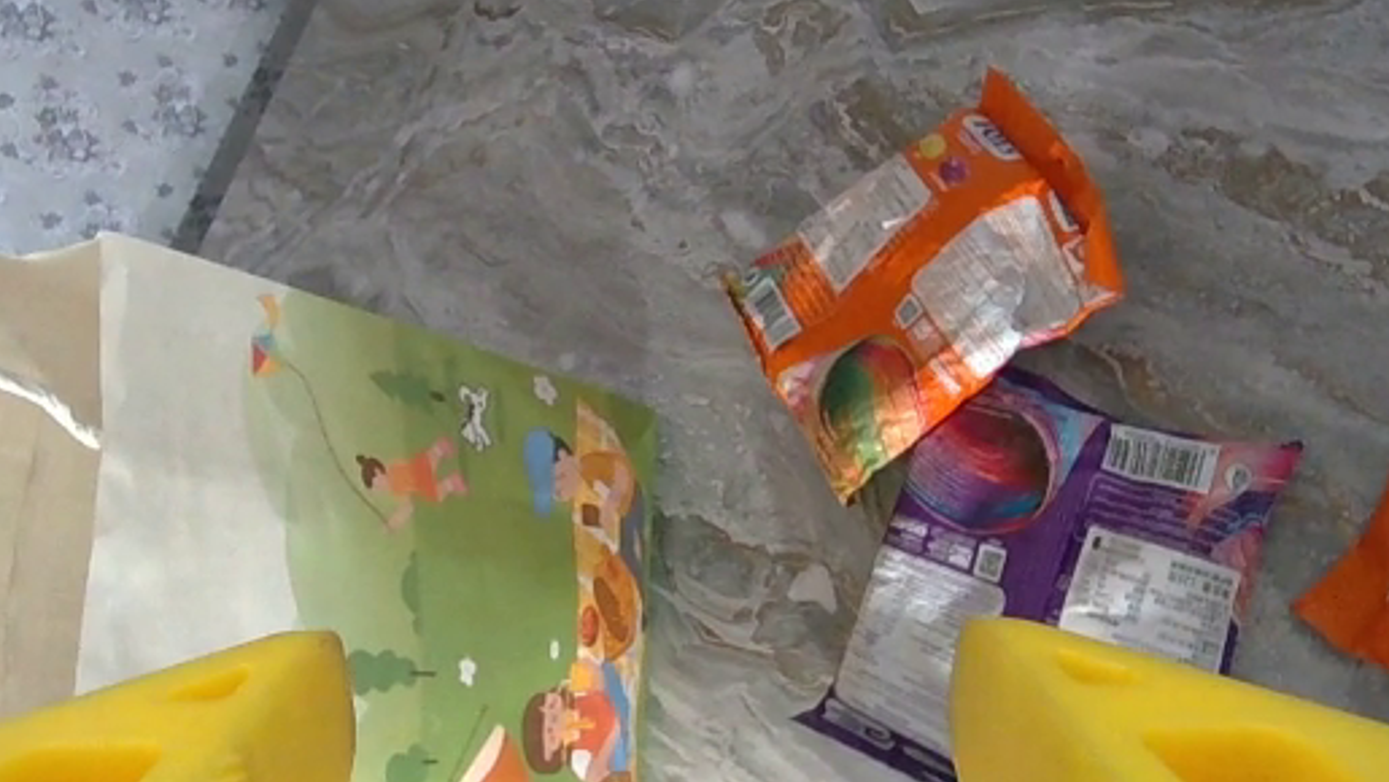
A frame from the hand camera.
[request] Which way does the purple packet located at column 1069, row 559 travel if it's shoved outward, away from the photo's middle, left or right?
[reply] Right.
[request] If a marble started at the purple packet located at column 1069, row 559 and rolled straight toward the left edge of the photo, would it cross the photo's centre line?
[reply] Yes.
